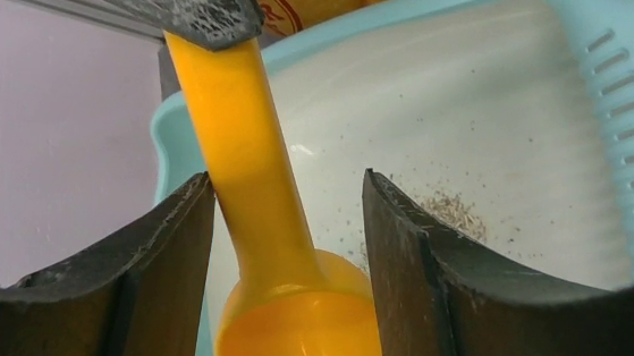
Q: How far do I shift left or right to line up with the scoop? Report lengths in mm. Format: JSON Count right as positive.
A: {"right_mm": 3}
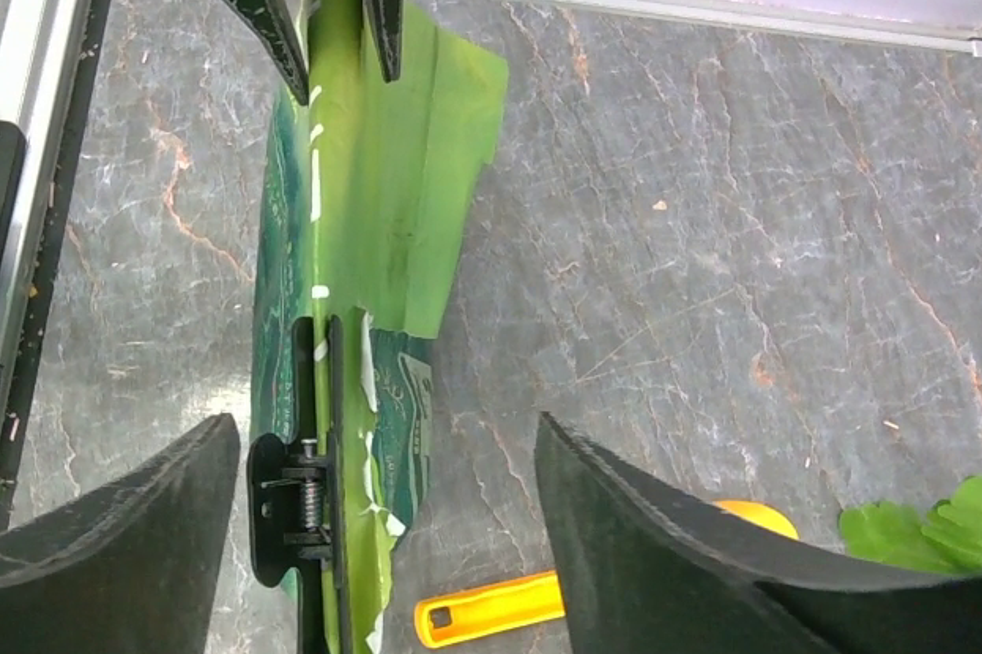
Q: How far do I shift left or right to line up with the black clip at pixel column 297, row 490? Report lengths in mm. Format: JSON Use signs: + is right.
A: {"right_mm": -23}
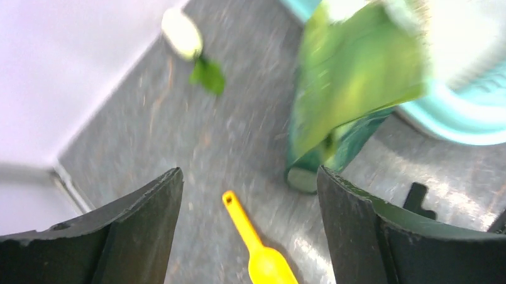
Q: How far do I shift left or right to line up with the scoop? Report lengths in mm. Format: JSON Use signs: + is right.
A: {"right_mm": 29}
